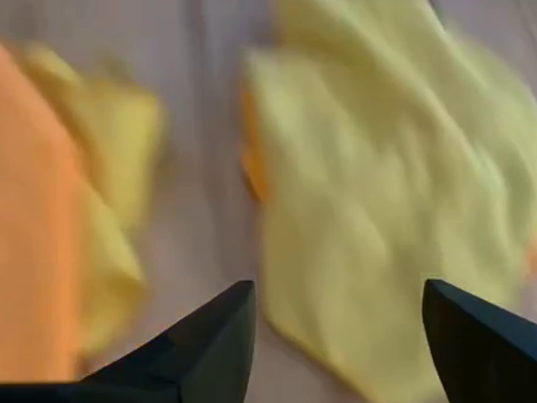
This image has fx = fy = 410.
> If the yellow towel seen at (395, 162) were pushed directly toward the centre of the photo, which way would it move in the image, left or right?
left
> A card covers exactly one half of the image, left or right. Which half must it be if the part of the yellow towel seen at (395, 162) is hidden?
right
